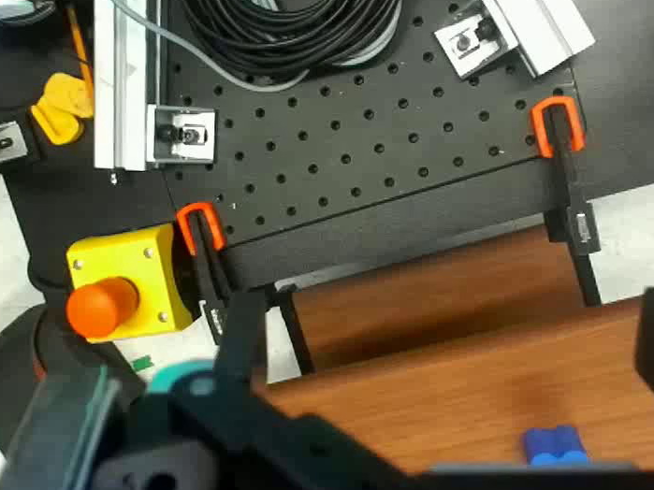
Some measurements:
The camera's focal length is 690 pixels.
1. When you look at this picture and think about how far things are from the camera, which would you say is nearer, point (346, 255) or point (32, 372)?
point (346, 255)
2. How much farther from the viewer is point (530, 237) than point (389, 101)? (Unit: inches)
about 24.3 inches
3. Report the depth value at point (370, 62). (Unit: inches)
about 18.7 inches
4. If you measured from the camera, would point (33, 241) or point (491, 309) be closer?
point (33, 241)
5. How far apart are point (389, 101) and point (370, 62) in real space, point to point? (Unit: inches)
about 1.2 inches
